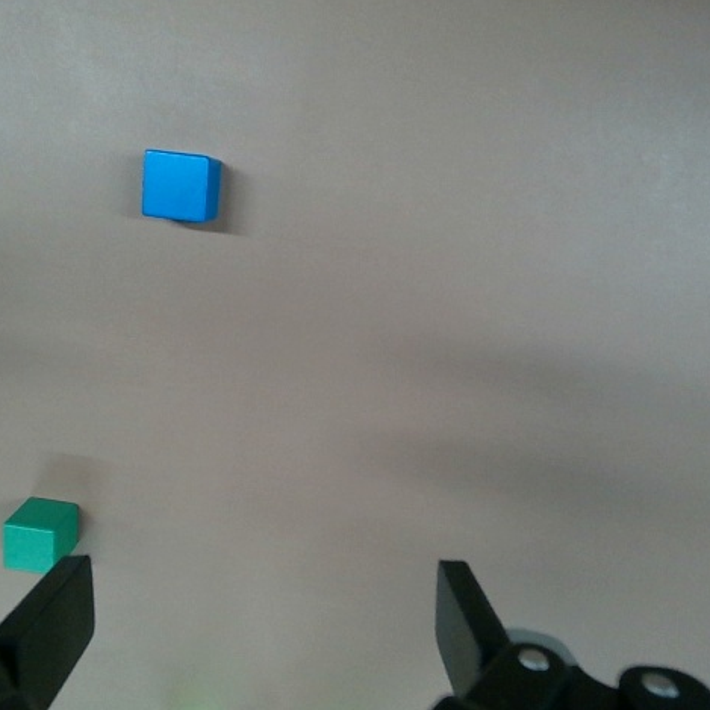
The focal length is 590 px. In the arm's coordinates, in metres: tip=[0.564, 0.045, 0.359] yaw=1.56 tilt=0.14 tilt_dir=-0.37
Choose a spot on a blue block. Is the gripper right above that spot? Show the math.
Blue block: pixel (182, 183)
Going straight down, the gripper lands at: (313, 327)
Gap right in the picture ≈ -0.096 m
Gap up in the picture ≈ 0.120 m
Picture right, in the arm's axes = (cos(yaw), sin(yaw)) = (cos(1.56), sin(1.56)) = (0.011, 1.000)
Picture up, in the arm's axes = (-sin(yaw), cos(yaw)) = (-1.000, 0.011)
Move = gap right · picture right + gap up · picture up = -0.096 · (0.011, 1.000) + 0.120 · (-1.000, 0.011) = (-0.121, -0.095) m
Target = tip + move = (0.564, 0.045) + (-0.121, -0.095) = (0.443, -0.050) m
Length of the move = √((-0.121)² + (-0.095)²) = 0.154 m
Lined up (within 0.02 m)? 0.154 ≥ 0.02, so no
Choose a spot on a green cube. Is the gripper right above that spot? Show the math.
Green cube: pixel (41, 529)
Going straight down, the gripper lands at: (313, 327)
Gap right in the picture ≈ -0.249 m
Gap up in the picture ≈ -0.180 m
Picture right, in the arm's axes = (cos(yaw), sin(yaw)) = (cos(1.56), sin(1.56)) = (0.011, 1.000)
Picture up, in the arm's axes = (-sin(yaw), cos(yaw)) = (-1.000, 0.011)
Move = gap right · picture right + gap up · picture up = -0.249 · (0.011, 1.000) + (-0.180) · (-1.000, 0.011) = (0.177, -0.251) m
Target = tip + move = (0.564, 0.045) + (0.177, -0.251) = (0.741, -0.206) m
Length of the move = √(0.177² + (-0.251)²) = 0.307 m
Lined up (within 0.02 m)? 0.307 ≥ 0.02, so no
